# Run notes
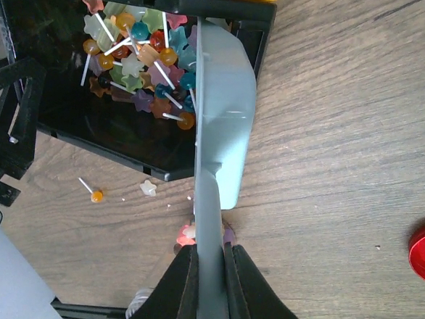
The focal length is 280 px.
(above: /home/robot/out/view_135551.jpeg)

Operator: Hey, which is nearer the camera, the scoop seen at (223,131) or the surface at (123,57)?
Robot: the scoop seen at (223,131)
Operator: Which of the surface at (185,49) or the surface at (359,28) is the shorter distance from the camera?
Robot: the surface at (359,28)
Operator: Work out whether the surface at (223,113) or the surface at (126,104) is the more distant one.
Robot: the surface at (126,104)
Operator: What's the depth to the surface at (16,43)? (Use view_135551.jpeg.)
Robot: 204 mm
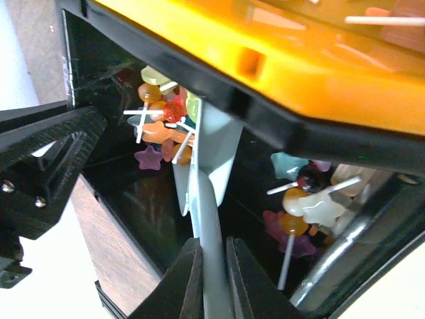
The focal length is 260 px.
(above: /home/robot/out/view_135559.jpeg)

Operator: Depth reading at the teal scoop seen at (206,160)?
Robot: 124 mm
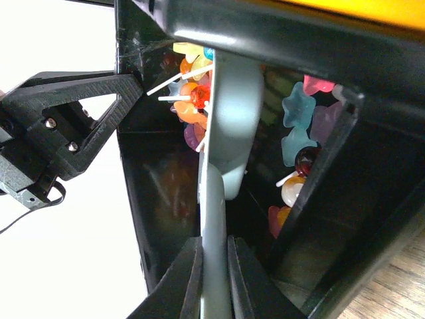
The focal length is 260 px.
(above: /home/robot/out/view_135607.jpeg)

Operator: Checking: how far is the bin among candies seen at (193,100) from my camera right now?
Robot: 169 mm
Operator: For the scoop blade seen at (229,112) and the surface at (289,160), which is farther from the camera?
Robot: the surface at (289,160)
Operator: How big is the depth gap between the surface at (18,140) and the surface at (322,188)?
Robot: 100 mm
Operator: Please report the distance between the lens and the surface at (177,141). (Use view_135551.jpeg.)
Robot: 231 mm
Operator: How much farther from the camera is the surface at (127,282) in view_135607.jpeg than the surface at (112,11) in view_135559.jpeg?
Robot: 616 mm
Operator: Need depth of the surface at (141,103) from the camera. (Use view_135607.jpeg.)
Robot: 199 mm
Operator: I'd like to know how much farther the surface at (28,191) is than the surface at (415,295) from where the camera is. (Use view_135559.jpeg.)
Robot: 33 mm
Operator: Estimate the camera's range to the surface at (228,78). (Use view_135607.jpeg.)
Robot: 105 mm
